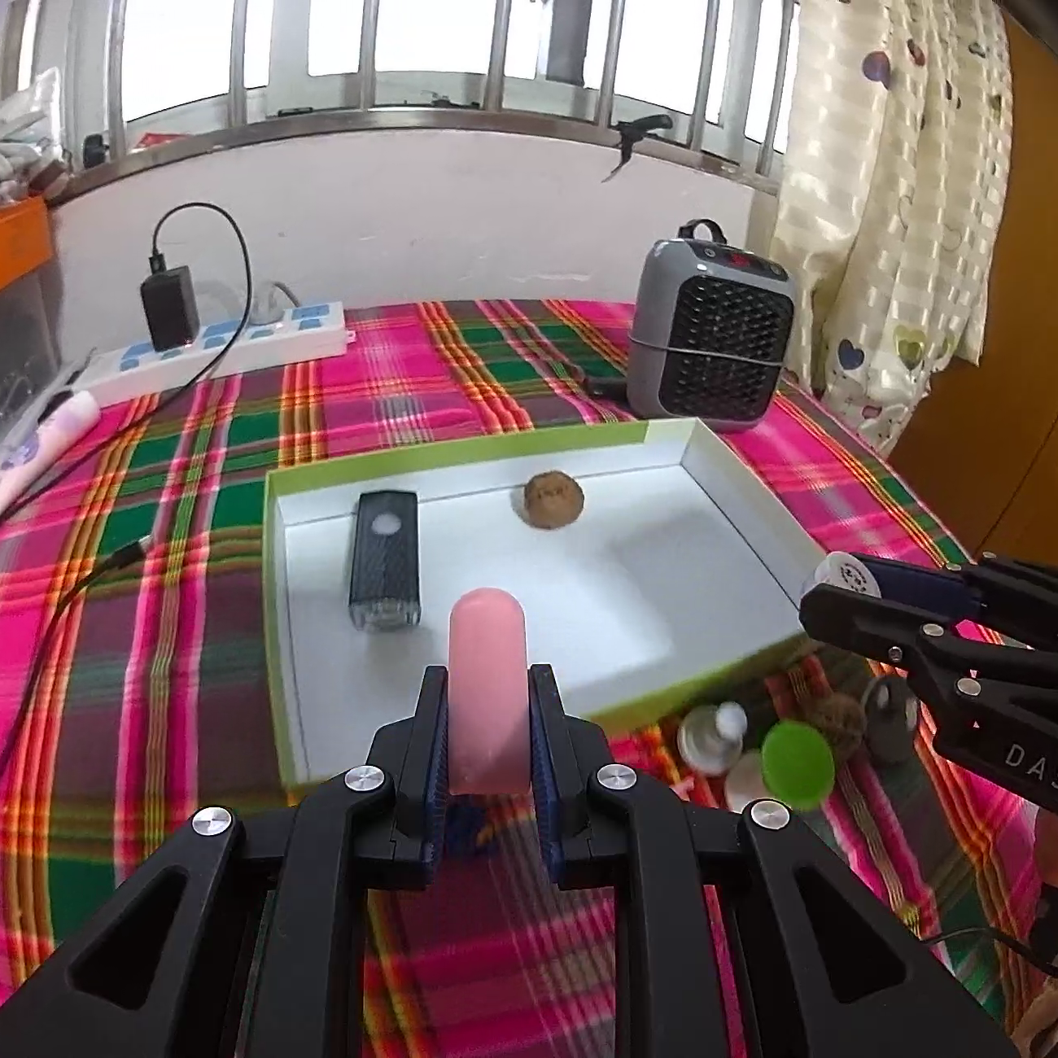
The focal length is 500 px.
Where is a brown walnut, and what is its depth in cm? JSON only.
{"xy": [553, 501], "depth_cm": 23.1}
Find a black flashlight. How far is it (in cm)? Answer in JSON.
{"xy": [386, 569], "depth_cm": 19.2}
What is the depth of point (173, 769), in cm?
14.7
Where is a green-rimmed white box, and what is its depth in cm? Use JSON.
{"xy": [748, 504], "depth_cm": 24.2}
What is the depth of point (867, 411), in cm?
62.5
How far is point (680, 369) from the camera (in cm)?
28.4
